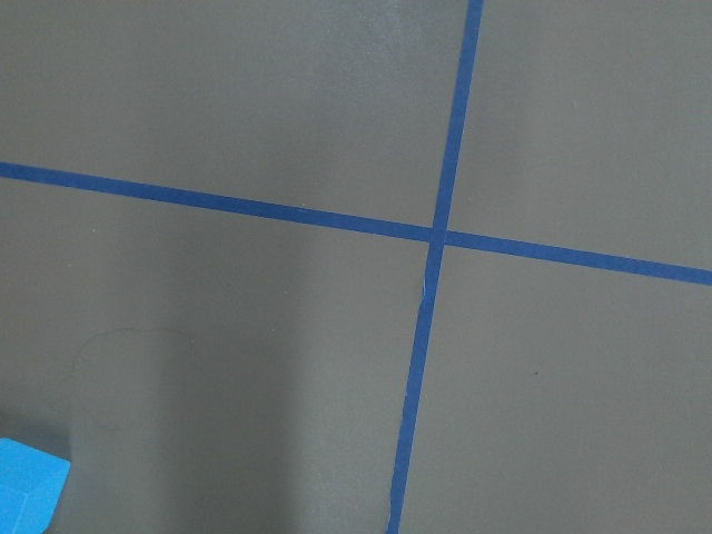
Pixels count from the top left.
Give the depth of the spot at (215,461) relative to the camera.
353 millimeters
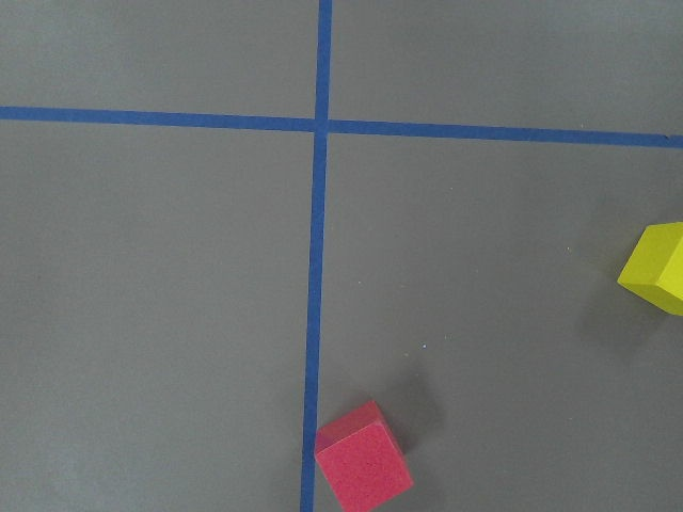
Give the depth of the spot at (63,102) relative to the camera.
371 millimeters
